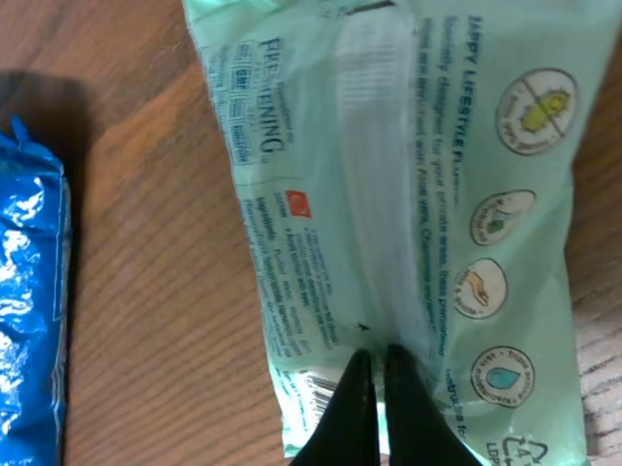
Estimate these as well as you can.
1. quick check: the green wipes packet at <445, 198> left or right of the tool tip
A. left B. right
B. right
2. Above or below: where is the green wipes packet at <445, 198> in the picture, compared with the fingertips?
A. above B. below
A. above
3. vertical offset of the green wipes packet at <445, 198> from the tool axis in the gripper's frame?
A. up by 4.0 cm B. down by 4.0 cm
A. up by 4.0 cm
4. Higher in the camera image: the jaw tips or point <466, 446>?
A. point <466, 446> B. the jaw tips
B. the jaw tips
